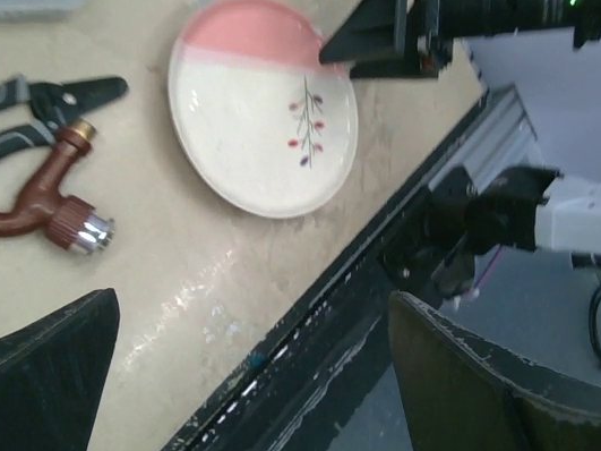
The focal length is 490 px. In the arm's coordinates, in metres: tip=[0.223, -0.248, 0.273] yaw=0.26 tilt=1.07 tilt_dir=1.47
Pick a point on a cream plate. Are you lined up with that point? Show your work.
Cream plate: pixel (260, 103)
Where the gripper would land, going straight down: (72, 287)
Offset right in the image: about 0.161 m
Offset up in the image: about 0.176 m
Image right, in the arm's axes = (cos(yaw), sin(yaw)) = (cos(0.26), sin(0.26)) = (0.966, 0.257)
Image up, in the arm's axes = (-sin(yaw), cos(yaw)) = (-0.257, 0.966)
Move = offset right * image right + offset up * image up = 0.161 * (0.966, 0.257) + 0.176 * (-0.257, 0.966) = (0.110, 0.211) m
Target = tip + move = (0.223, -0.248) + (0.110, 0.211) = (0.333, -0.037) m
Length of the move = sqrt(0.110^2 + 0.211^2) = 0.238 m
Lined up (within 0.02 m)? 0.238 >= 0.02, so no
